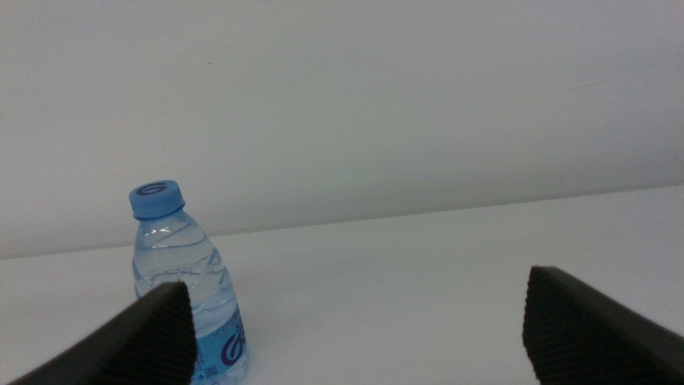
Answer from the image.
So, is the blue cap at (155, 198) currently right of my fingers? Yes or no? Answer: No.
Is a rightward move of the bottle required to bring it in line with the stationary gripper? Yes or no? Answer: Yes.
With the bottle as the reference, is the blue cap at (155, 198) down or up on screen? Answer: Up.
